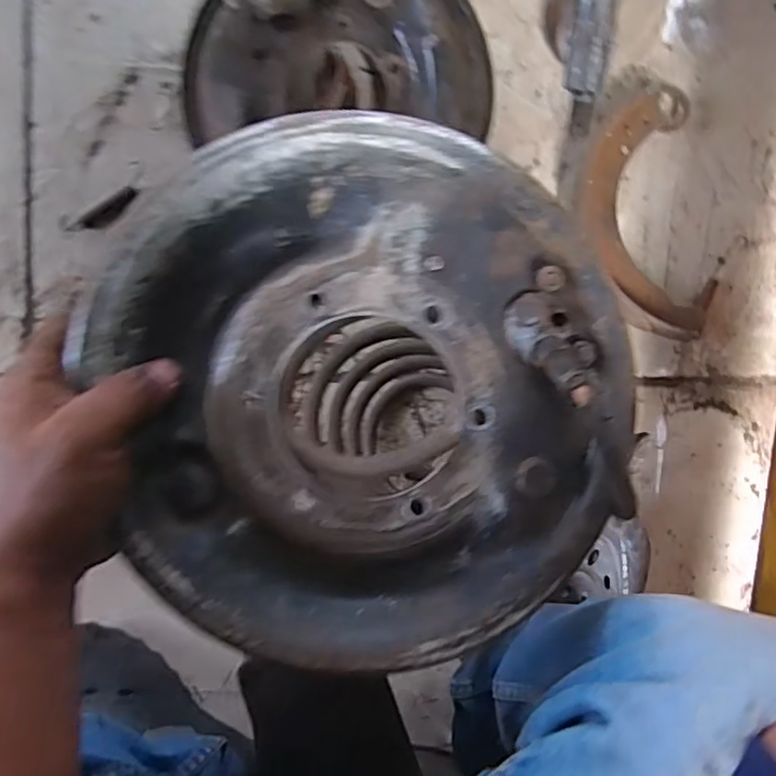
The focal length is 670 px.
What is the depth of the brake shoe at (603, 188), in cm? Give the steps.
Opposite edges: (639, 83), (681, 340)
Real size across the line of sight ~ 24.5 cm
Size in the image = sqrt((681 - 639)**2 + (340 - 83)**2) = 260 px
Depth = focal length * real size / size in the image = 670 * 24.5 / 260 = 63.1 cm
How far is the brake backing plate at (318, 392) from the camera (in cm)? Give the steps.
Opposite edges: (67, 377), (635, 377)
Real size across the line of sight ~ 28.5 cm
Size in the image = 635 - 67 = 568 px
Depth = focal length * real size / size in the image = 670 * 28.5 / 568 = 33.6 cm
